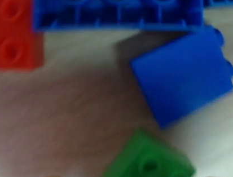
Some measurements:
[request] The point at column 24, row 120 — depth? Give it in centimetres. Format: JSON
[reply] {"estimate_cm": 11.0}
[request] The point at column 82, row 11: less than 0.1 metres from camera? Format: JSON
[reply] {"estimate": true}
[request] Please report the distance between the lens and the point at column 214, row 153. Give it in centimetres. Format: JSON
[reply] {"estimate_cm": 11.8}
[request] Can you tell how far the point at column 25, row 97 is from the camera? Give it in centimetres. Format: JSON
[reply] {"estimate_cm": 10.8}
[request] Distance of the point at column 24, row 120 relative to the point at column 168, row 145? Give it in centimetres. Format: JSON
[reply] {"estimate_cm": 7.2}
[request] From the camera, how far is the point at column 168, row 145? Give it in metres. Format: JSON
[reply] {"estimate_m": 0.114}
